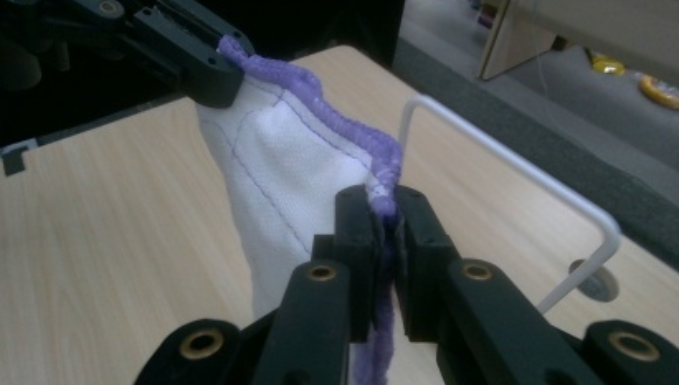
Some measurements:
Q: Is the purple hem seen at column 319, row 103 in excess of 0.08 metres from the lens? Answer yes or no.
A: Yes
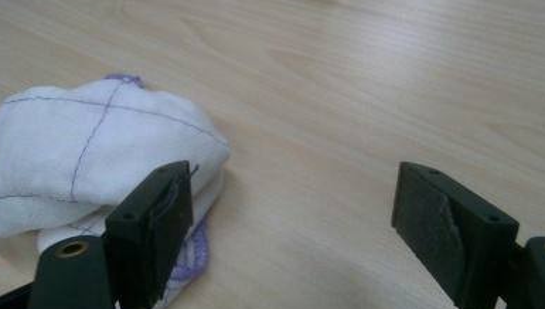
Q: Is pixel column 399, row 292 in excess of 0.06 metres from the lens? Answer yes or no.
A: Yes
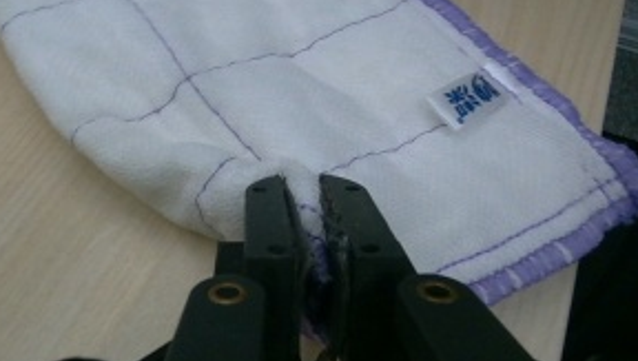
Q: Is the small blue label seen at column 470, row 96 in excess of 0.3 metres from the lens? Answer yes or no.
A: No
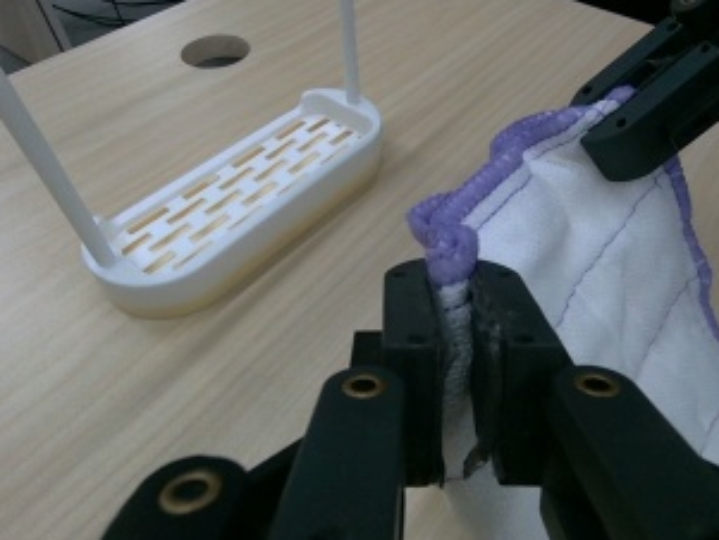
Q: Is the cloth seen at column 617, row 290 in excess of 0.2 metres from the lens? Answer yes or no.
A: No
